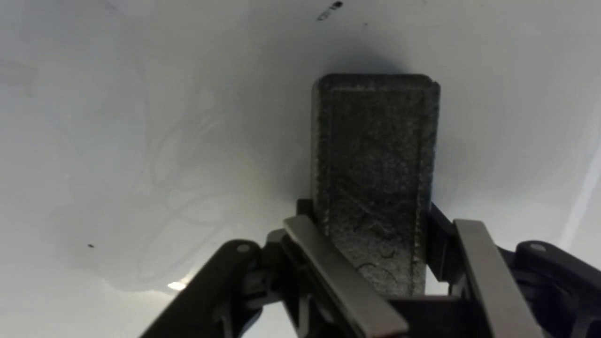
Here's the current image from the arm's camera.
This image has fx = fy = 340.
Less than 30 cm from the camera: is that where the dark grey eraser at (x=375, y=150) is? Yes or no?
yes
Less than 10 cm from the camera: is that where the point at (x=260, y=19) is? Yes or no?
no
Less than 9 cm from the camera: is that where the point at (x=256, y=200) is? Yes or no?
no
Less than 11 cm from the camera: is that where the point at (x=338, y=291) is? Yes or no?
yes
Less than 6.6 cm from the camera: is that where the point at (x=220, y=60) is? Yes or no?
no
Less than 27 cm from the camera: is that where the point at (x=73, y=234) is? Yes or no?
yes
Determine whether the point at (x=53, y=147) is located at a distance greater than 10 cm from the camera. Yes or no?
yes
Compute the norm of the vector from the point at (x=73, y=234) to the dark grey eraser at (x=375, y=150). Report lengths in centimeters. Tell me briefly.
16.1 cm
